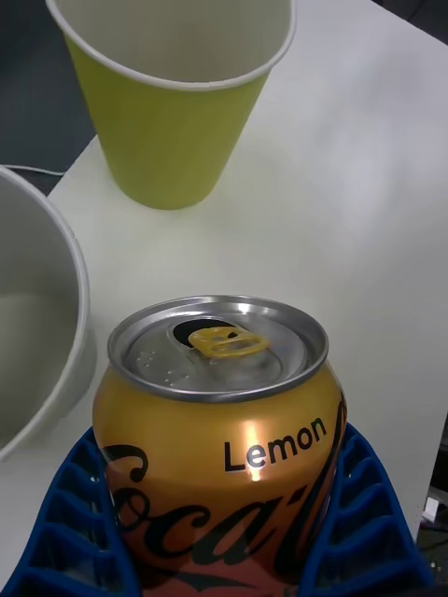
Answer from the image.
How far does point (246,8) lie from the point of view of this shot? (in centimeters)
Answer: Point (246,8) sits about 37 centimeters away.
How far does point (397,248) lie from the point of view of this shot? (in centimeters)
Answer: Point (397,248) sits about 56 centimeters away.
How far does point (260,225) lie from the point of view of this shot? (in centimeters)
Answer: Point (260,225) sits about 52 centimeters away.
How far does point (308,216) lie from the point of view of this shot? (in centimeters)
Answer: Point (308,216) sits about 54 centimeters away.
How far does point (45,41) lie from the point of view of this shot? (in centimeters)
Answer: Point (45,41) sits about 146 centimeters away.
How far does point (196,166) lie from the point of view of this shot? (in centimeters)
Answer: Point (196,166) sits about 41 centimeters away.
